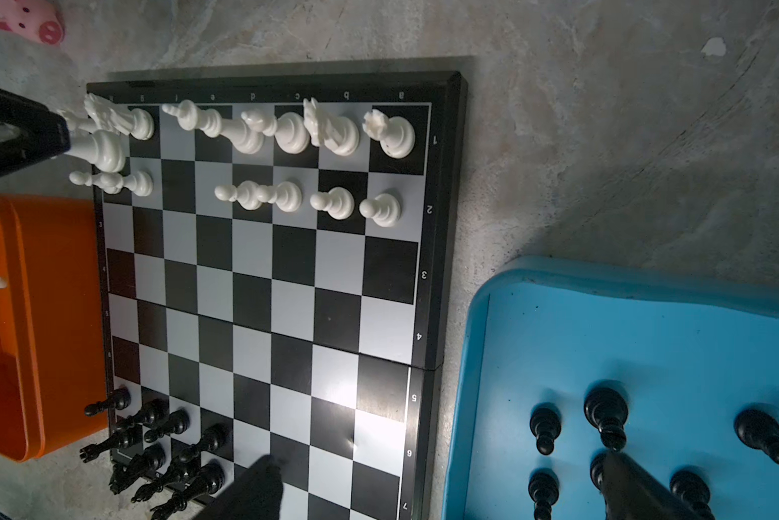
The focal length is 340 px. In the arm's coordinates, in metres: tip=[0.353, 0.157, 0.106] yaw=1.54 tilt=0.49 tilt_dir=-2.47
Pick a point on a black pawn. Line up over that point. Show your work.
Black pawn: at (755, 425)
Spot straight below the gripper: (493, 361)
Offset right in the image ≈ 0.114 m
Offset up in the image ≈ -0.013 m
Image right, in the arm's axes = (cos(yaw), sin(yaw)) = (cos(1.54), sin(1.54)) = (0.031, 1.000)
Image up, in the arm's axes = (-sin(yaw), cos(yaw)) = (-1.000, 0.031)
Move = offset right * image right + offset up * image up = 0.114 * (0.031, 1.000) + (-0.013) * (-1.000, 0.031) = (0.017, 0.114) m
Target = tip + move = (0.353, 0.157) + (0.017, 0.114) = (0.370, 0.271) m
Length of the move = sqrt(0.017^2 + 0.114^2) = 0.115 m
Already lined up (within 0.02 m)? 0.115 >= 0.02, so no
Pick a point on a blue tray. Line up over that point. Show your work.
Blue tray: at (707, 348)
Spot straight below the gripper: (493, 361)
Offset right in the image ≈ 0.097 m
Offset up in the image ≈ 0.015 m
Image right, in the arm's axes = (cos(yaw), sin(yaw)) = (cos(1.54), sin(1.54)) = (0.031, 1.000)
Image up, in the arm's axes = (-sin(yaw), cos(yaw)) = (-1.000, 0.031)
Move = offset right * image right + offset up * image up = 0.097 * (0.031, 1.000) + 0.015 * (-1.000, 0.031) = (-0.012, 0.097) m
Target = tip + move = (0.353, 0.157) + (-0.012, 0.097) = (0.341, 0.254) m
Length of the move = sqrt((-0.012)^2 + 0.097^2) = 0.098 m
Already lined up (within 0.02 m)? 0.098 >= 0.02, so no
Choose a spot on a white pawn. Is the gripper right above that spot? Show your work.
White pawn: at (334, 202)
Spot straight below the gripper: (493, 361)
Offset right in the image ≈ -0.079 m
Offset up in the image ≈ 0.079 m
Image right, in the arm's axes = (cos(yaw), sin(yaw)) = (cos(1.54), sin(1.54)) = (0.031, 1.000)
Image up, in the arm's axes = (-sin(yaw), cos(yaw)) = (-1.000, 0.031)
Move = offset right * image right + offset up * image up = -0.079 * (0.031, 1.000) + 0.079 * (-1.000, 0.031) = (-0.081, -0.077) m
Target = tip + move = (0.353, 0.157) + (-0.081, -0.077) = (0.272, 0.080) m
Length of the move = sqrt((-0.081)^2 + (-0.077)^2) = 0.112 m
Lined up (within 0.02 m)? 0.112 >= 0.02, so no
